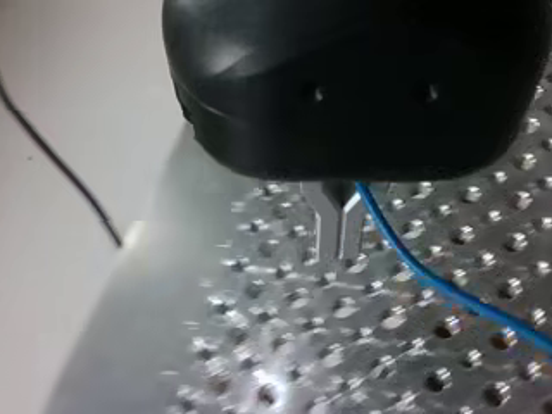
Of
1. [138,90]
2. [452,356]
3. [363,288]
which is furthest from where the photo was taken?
[138,90]

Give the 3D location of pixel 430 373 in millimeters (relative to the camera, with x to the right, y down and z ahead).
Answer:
(57, 61, 189)

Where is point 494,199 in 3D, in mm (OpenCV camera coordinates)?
(93, -3, 220)

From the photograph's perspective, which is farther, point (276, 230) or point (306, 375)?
point (276, 230)

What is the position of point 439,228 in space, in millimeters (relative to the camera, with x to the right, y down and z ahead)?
(69, 9, 219)

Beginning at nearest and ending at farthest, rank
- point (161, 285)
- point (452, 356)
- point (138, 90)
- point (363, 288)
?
point (452, 356)
point (363, 288)
point (161, 285)
point (138, 90)

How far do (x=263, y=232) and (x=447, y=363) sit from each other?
0.098 m

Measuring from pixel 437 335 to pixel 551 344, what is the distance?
0.039 metres

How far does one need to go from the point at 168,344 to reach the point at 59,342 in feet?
0.206

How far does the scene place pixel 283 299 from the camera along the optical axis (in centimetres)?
22.0

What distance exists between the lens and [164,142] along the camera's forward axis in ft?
0.975

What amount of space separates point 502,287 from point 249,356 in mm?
103

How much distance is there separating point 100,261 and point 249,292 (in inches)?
3.52

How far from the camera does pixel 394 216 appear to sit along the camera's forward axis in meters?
0.228

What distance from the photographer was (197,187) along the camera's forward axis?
26.4 centimetres

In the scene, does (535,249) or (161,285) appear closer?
(535,249)

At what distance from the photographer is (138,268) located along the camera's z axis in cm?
24.7

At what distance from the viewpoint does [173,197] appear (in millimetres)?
265

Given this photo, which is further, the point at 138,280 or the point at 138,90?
the point at 138,90

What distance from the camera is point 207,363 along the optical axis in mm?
212

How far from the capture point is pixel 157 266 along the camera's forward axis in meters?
0.244

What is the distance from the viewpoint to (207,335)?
0.219 meters
